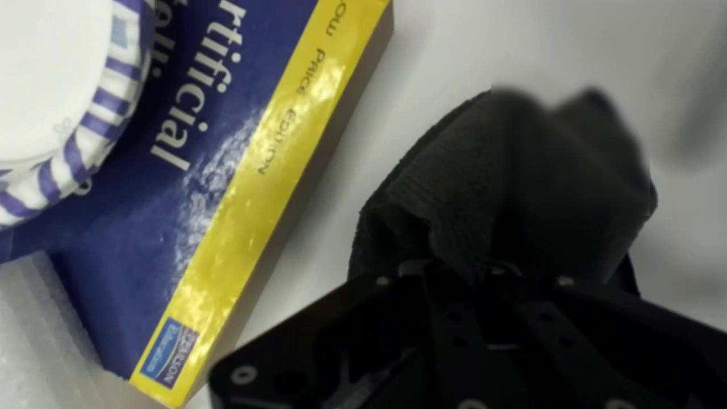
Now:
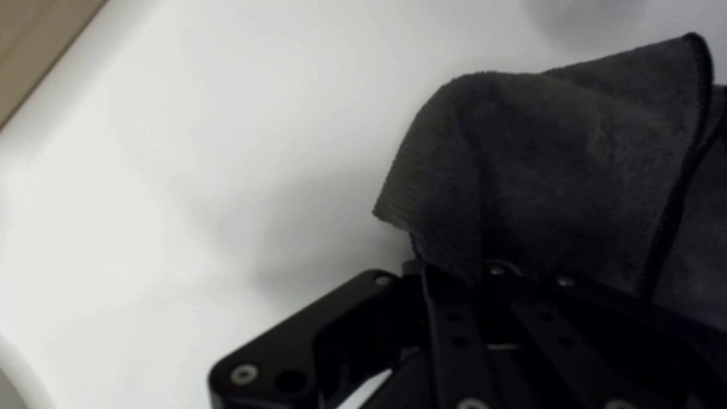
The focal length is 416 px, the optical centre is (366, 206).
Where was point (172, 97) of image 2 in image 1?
hidden
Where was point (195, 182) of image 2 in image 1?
hidden
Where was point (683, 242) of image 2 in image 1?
out of view
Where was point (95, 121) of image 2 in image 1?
hidden
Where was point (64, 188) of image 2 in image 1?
hidden
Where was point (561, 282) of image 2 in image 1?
on the gripper
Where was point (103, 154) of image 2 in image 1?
hidden
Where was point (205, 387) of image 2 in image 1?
on the gripper
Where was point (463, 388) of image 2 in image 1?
on the gripper
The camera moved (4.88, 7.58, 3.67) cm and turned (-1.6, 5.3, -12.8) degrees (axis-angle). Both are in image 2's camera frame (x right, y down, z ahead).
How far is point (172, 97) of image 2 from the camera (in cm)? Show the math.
Match in image 1: hidden, so can't triangulate
Depth by eye ≈ 17.1 cm
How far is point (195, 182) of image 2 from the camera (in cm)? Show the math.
Match in image 1: hidden, so can't triangulate
Depth by eye ≈ 17.4 cm
